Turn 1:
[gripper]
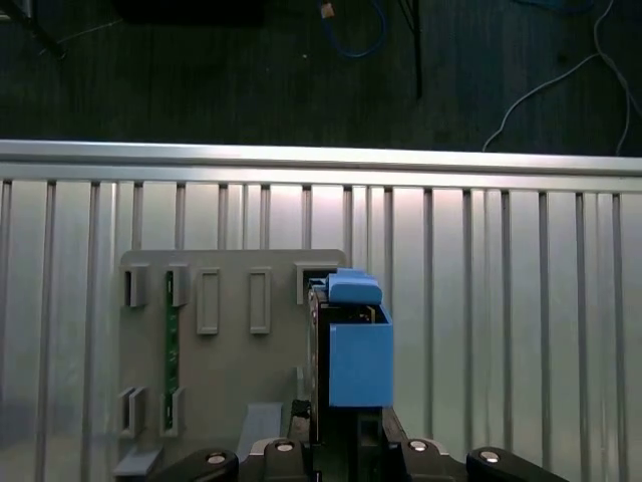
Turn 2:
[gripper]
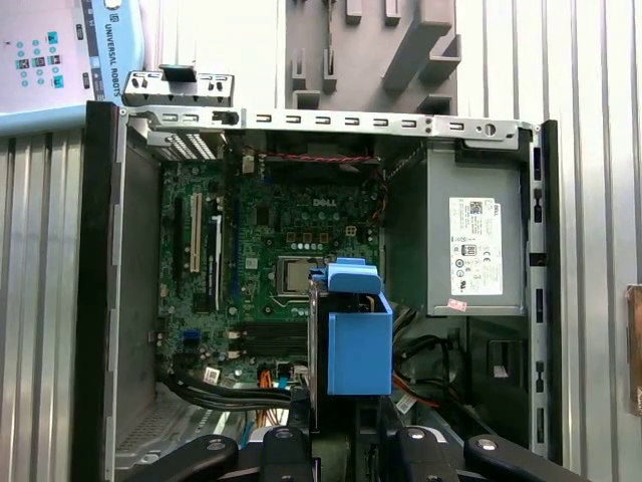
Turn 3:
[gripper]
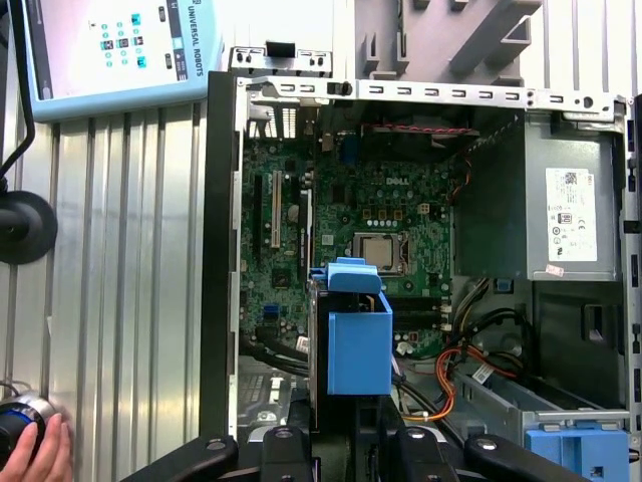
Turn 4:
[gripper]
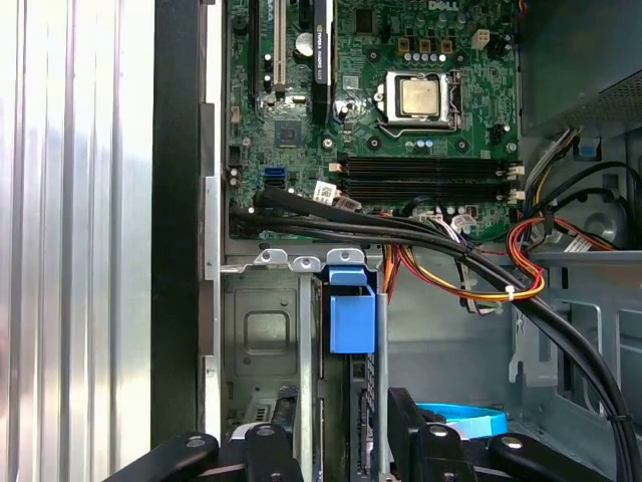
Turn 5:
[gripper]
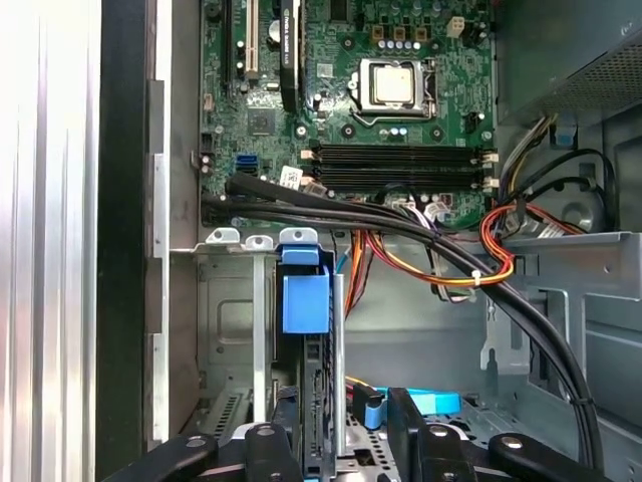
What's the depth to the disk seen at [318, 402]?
about 0.185 meters

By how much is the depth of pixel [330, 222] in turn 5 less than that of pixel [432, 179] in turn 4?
0.071 meters

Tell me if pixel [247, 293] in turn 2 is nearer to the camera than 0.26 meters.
no

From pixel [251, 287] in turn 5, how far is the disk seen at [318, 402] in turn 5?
about 0.161 meters

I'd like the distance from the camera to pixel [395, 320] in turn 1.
about 0.383 meters

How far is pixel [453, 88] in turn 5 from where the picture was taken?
about 0.336 meters

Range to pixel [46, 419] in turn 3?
about 0.427 meters

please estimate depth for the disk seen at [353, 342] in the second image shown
about 0.119 meters

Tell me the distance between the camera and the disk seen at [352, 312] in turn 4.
about 0.182 meters

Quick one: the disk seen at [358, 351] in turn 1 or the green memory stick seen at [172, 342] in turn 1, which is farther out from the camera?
the green memory stick

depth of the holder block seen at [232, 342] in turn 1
about 0.360 meters

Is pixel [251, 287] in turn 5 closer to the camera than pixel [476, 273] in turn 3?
yes

